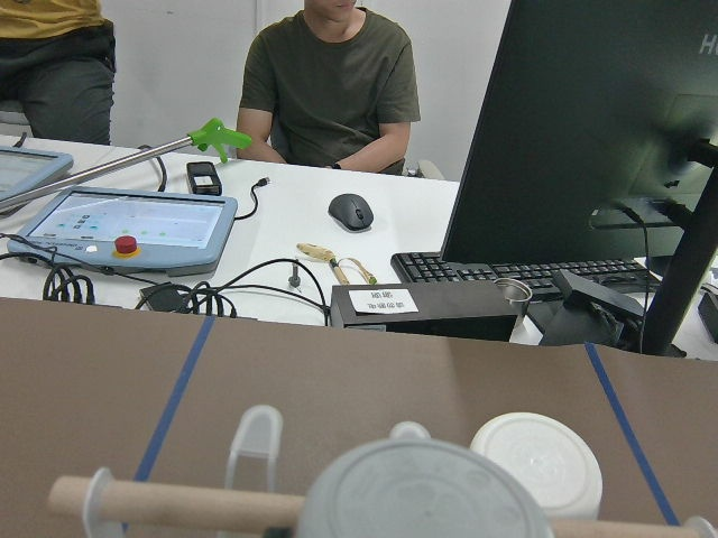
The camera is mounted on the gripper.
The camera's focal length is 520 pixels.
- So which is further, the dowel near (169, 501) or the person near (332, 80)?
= person
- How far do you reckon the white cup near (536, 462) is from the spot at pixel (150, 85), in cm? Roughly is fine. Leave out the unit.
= 245
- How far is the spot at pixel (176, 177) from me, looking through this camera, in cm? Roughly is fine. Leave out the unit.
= 105
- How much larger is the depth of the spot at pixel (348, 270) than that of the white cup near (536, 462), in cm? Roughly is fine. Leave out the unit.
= 60
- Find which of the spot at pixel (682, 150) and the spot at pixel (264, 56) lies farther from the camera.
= spot at pixel (264, 56)
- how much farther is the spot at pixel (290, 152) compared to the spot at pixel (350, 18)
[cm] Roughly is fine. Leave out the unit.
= 21
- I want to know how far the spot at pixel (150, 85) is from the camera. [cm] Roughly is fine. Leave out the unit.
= 228
